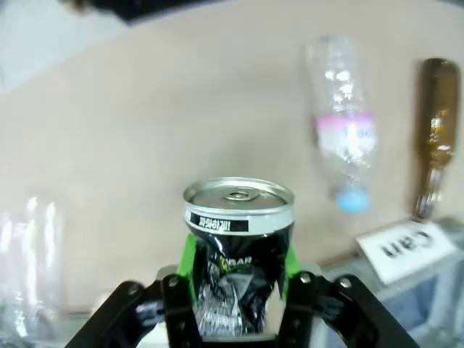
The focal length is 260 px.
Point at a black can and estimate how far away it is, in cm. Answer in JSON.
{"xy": [241, 217], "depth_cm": 11.9}
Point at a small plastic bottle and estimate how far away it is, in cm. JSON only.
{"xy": [346, 138], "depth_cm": 20.9}
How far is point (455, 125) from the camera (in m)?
0.215
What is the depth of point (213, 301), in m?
0.123
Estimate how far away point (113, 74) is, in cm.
24.6
